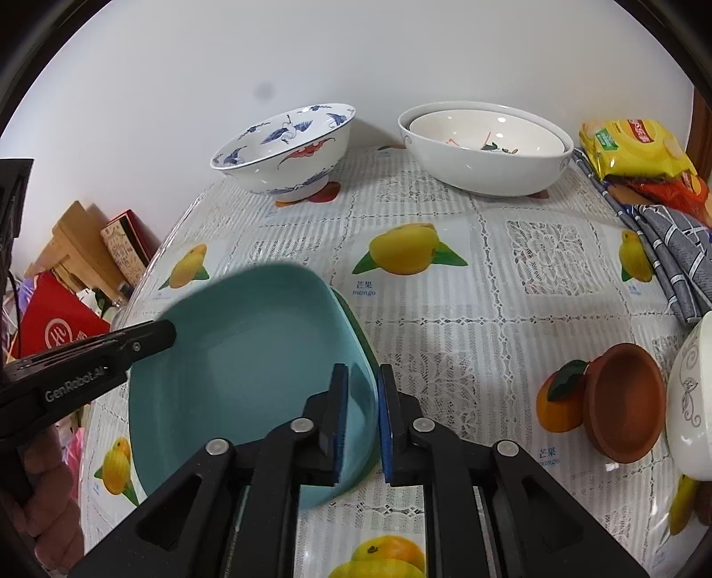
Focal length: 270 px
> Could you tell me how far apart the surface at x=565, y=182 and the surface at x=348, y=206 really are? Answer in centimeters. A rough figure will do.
28 centimeters
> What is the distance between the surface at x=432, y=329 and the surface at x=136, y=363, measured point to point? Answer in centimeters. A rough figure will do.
19 centimeters
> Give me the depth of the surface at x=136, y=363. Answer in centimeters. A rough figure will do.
12 centimeters
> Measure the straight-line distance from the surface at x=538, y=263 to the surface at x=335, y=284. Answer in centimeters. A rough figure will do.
17 centimeters
